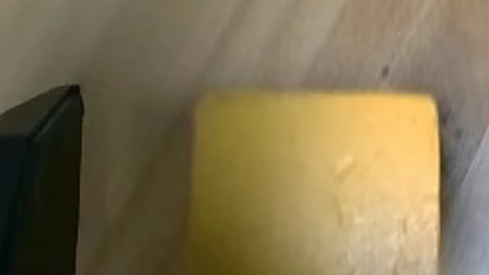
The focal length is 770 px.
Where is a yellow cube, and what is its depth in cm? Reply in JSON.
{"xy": [314, 184], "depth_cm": 12.1}
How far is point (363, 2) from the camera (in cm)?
17.2
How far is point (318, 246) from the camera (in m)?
0.119
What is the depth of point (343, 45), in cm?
16.9
